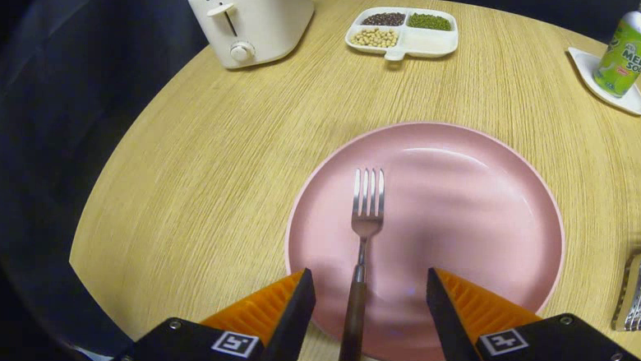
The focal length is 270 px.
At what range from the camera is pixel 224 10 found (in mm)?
249

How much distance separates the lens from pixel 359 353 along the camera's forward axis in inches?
4.82

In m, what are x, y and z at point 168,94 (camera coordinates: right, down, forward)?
(-0.268, -0.158, 0.388)

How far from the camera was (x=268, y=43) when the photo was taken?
1.041 feet

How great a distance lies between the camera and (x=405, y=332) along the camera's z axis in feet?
0.50

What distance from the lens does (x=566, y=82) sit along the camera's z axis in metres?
0.22

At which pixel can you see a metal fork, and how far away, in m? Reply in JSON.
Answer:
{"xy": [359, 271], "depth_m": 0.163}

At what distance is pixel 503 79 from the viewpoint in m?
0.25

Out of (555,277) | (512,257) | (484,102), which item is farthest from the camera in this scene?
(484,102)

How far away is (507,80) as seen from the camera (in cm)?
24.8

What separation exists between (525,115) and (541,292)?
209 millimetres

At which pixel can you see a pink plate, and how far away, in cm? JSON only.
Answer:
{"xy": [479, 206], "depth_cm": 18.4}

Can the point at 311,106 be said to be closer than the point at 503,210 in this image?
No

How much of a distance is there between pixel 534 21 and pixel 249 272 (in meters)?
0.65

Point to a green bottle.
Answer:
(627, 51)

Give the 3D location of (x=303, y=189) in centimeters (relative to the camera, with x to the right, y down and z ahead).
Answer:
(-1.3, 0.8, 19.7)

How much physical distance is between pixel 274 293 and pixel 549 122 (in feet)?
1.02

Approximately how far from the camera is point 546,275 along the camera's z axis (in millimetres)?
129

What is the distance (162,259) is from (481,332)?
0.28m

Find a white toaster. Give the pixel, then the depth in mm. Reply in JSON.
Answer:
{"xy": [253, 8], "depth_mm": 264}

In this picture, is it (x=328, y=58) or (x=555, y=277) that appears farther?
(x=328, y=58)
